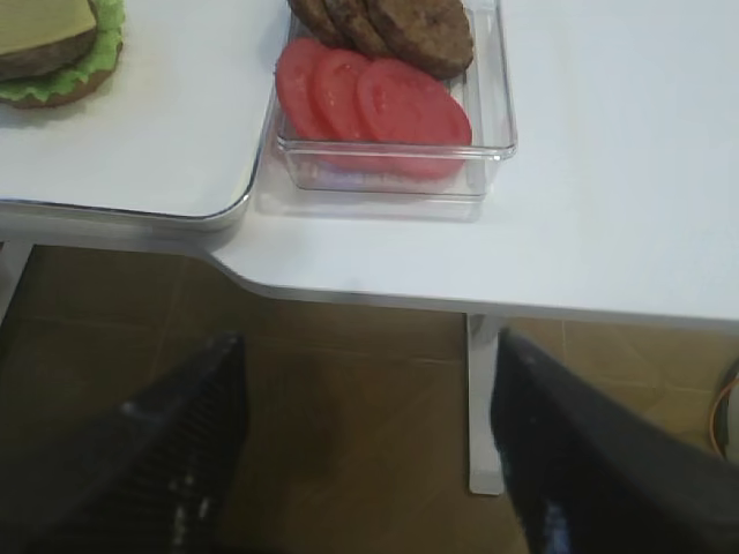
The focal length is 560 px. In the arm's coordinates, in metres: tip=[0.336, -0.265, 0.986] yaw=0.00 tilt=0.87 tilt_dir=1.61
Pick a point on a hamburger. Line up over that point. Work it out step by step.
Hamburger: pixel (56, 53)
Where the gripper would land: (383, 479)
Gap right in the picture ~ -0.196 m
Gap up in the picture ~ 0.238 m
Picture right, in the arm's axes = (cos(yaw), sin(yaw)) = (cos(0.00), sin(0.00)) = (1.000, 0.000)
Picture up, in the arm's axes = (-sin(yaw), cos(yaw)) = (0.000, 1.000)
Move = gap right * picture right + gap up * picture up = -0.196 * (1.000, 0.000) + 0.238 * (0.000, 1.000) = (-0.196, 0.238) m
New position = tip + move = (0.336, -0.265) + (-0.196, 0.238) = (0.140, -0.027) m
Length of the move = sqrt((-0.196)**2 + 0.238**2) = 0.308 m
Lined up before the move (within 0.02 m)? 0.308 >= 0.02, so no
